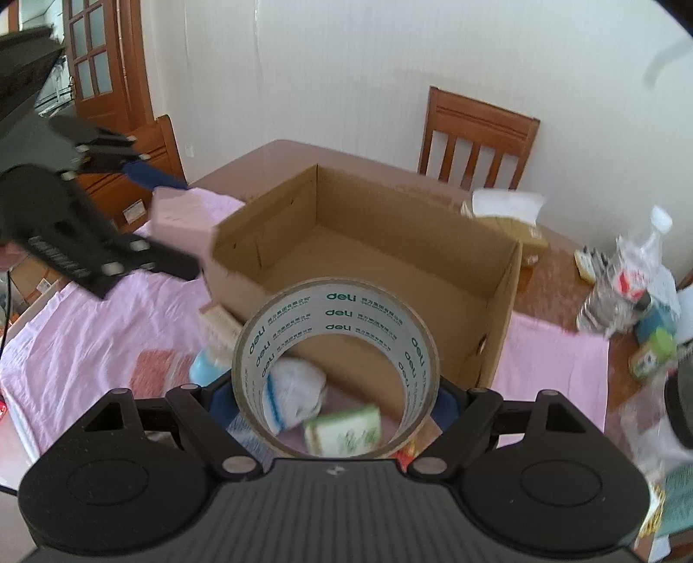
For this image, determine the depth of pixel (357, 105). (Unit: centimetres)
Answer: 110.4 centimetres, roughly.
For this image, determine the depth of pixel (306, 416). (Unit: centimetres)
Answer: 25.6 centimetres, roughly.
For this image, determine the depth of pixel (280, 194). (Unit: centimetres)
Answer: 38.1 centimetres, roughly.
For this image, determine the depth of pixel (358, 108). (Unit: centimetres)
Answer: 111.0 centimetres, roughly.
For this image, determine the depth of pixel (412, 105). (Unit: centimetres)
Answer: 100.5 centimetres, roughly.
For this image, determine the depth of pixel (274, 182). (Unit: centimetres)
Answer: 60.1 centimetres, roughly.
